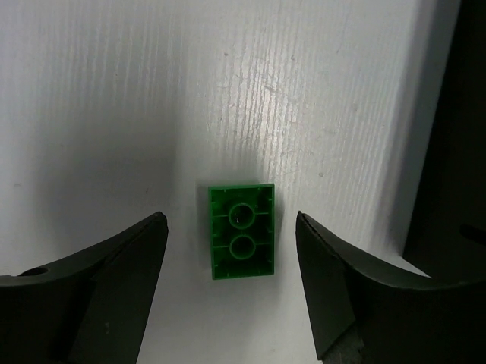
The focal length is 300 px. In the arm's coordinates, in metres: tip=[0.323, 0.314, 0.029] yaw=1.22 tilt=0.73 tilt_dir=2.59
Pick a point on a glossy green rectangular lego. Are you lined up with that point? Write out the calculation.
Glossy green rectangular lego: at (241, 241)
Spot straight below the gripper: (230, 219)
Error right in the image ≈ 0.006 m
Error up in the image ≈ -0.011 m
Image right, in the arm's axes = (cos(yaw), sin(yaw)) = (cos(1.22), sin(1.22)) = (0.344, 0.939)
Image up, in the arm's axes = (-sin(yaw), cos(yaw)) = (-0.939, 0.344)
Move = error right * image right + error up * image up = 0.006 * (0.344, 0.939) + (-0.011) * (-0.939, 0.344) = (0.012, 0.002) m
New position = tip + move = (0.323, 0.314) + (0.012, 0.002) = (0.335, 0.316) m
Length of the move = sqrt(0.012^2 + 0.002^2) = 0.012 m
Lined up (within 0.02 m)? 0.012 < 0.02, so yes
